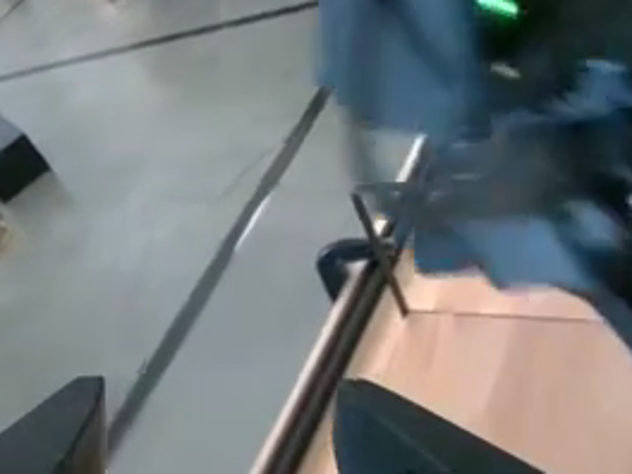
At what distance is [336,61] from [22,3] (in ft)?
18.655

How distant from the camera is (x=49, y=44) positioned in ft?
14.909

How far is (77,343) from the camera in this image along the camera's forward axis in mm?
2327

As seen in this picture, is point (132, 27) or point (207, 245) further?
point (132, 27)

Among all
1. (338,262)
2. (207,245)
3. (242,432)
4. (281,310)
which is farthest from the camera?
(207,245)

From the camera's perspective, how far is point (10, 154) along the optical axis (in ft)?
10.558

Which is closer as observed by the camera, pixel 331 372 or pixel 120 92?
pixel 331 372

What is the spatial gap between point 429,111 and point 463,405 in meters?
0.368

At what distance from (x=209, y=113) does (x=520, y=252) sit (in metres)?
2.899

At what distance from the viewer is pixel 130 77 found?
12.030 ft

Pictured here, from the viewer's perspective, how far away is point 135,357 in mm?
2176

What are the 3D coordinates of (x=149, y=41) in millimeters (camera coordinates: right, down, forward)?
(-859, -1001, 3935)

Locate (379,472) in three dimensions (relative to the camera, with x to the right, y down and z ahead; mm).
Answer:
(7, 27, 92)

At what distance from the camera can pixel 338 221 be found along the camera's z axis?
2275mm

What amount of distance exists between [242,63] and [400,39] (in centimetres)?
312.8

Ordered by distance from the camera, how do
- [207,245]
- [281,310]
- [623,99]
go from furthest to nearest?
[207,245], [281,310], [623,99]

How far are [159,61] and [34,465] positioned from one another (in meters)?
3.776

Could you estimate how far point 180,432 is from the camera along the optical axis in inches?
74.41

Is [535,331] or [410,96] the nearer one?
[410,96]

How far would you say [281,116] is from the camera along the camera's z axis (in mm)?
2848

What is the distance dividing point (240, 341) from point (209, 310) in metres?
0.187

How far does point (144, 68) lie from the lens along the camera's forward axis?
3.670 meters

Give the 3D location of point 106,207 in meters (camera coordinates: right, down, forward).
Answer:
(-0.802, -0.117, 2.882)
